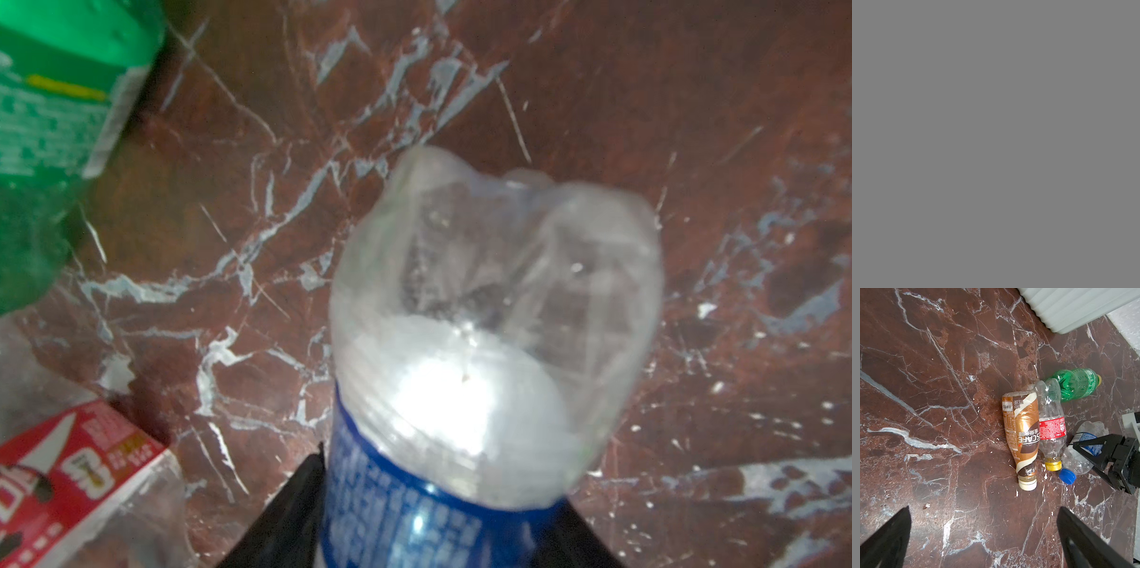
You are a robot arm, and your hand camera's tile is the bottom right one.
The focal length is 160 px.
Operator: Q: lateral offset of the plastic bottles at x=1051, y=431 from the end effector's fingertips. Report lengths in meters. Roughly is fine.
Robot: right by 0.12 m
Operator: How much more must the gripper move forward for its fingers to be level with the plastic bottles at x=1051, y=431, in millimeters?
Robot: 181 mm
